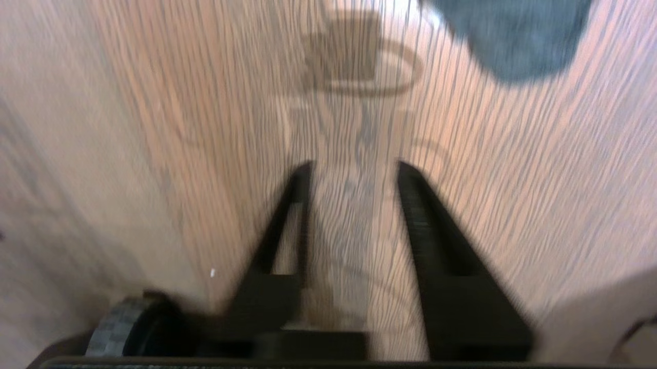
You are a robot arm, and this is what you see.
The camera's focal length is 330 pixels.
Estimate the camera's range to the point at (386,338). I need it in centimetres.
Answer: 52.2 cm.
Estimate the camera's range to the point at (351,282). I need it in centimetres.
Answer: 45.2 cm.
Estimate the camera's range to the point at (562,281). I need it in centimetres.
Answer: 41.2 cm.
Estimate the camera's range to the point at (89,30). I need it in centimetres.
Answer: 29.6 cm.
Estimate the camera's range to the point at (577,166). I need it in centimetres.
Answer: 32.0 cm.
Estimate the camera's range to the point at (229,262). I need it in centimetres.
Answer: 45.4 cm.
